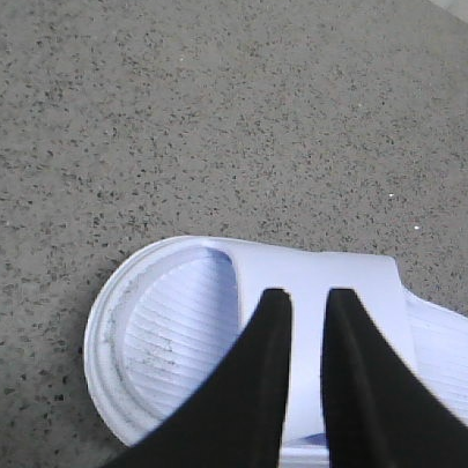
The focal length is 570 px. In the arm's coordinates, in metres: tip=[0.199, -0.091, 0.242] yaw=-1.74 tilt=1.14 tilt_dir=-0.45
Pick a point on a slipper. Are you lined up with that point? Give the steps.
Slipper: at (168, 314)
Where the gripper would land if it went straight down: (98, 465)
Error right in the image ≈ 0.008 m
Error up in the image ≈ 0.052 m
Image right, in the arm's axes = (cos(yaw), sin(yaw)) = (cos(-1.74), sin(-1.74)) = (-0.168, -0.986)
Image up, in the arm's axes = (-sin(yaw), cos(yaw)) = (0.986, -0.168)
Move = error right × image right + error up × image up = 0.008 × (-0.168, -0.986) + 0.052 × (0.986, -0.168) = (0.050, -0.017) m
Goal = tip + move = (0.199, -0.091) + (0.050, -0.017) = (0.249, -0.108) m
Distance to move = √(0.050² + (-0.017)²) = 0.053 m
Lined up (within 0.02 m)? 0.053 ≥ 0.02, so no
